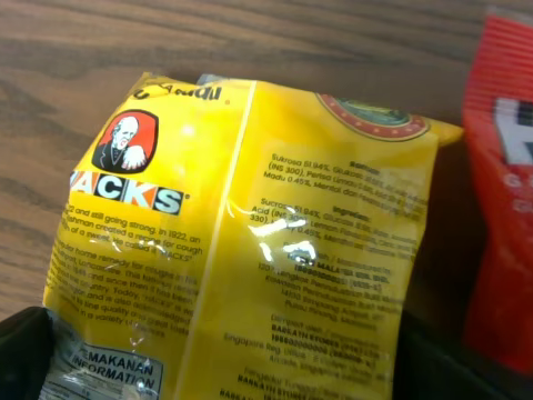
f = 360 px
to reach the yellow sweet packet at (240, 232) the gripper should move how much each direction in its frame
(1) right 0.7cm, then down 2.9cm, then forward 0.1cm
(2) right 0.7cm, then up 2.9cm, then forward 0.1cm
(2) right 0.7cm, then up 2.9cm, then forward 0.1cm
Give the lateral move that would center the gripper on the red snack packet at (516, 95).
(1) right 8.7cm
(2) left 8.7cm
(1) right 8.7cm
How far should the end effector advance along its axis to be level with the red snack packet at (516, 95)?
(1) 3.4cm
(2) 1.2cm
(3) 0.7cm
(4) 2.0cm
(1) 3.4cm
